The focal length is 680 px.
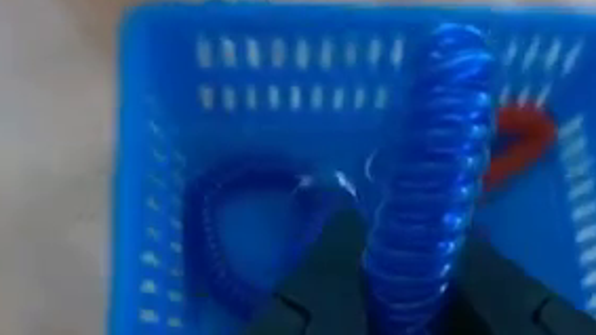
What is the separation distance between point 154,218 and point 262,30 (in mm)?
57

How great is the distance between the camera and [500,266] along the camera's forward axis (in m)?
0.082

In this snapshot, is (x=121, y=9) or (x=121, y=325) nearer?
(x=121, y=325)

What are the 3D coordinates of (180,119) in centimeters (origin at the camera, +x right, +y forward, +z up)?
(-3.6, 21.1, 1.5)

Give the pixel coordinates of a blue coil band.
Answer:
(426, 192)

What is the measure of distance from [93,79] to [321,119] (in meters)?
0.078

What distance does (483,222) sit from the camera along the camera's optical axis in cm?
22.5

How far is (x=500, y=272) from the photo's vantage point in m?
0.080

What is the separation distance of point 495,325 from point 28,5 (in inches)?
8.51

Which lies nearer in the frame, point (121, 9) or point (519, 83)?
point (519, 83)

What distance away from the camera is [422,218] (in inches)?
2.95

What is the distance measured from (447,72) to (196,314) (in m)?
0.155

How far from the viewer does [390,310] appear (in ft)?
0.252

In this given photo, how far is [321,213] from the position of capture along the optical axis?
0.223m

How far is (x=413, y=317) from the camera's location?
0.077m

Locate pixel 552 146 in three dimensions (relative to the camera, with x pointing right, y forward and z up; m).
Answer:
(0.087, 0.228, 0.007)

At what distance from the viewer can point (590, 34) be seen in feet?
0.631

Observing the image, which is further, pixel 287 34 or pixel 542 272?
pixel 542 272
